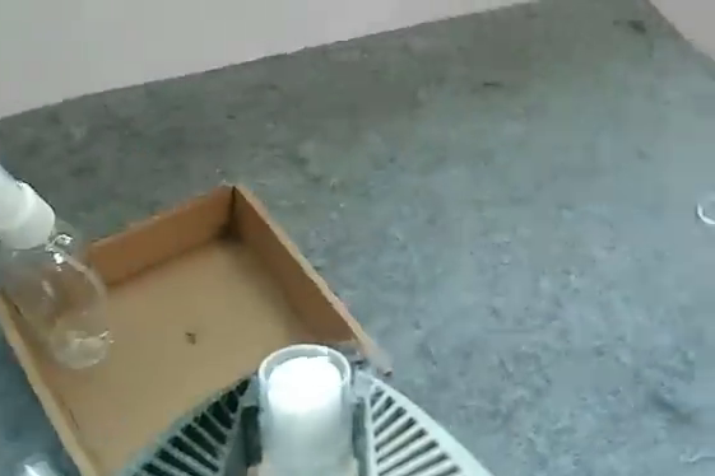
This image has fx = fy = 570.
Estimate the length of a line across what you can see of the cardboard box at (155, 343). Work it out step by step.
True span ≈ 16.0 cm
Edge pixels: (38, 396), (315, 271)
Apparent span = sqrt((315 - 38)^2 + (396 - 271)^2) = 304 px
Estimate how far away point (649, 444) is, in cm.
32.1
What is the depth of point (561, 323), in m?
0.357
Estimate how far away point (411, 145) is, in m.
0.426
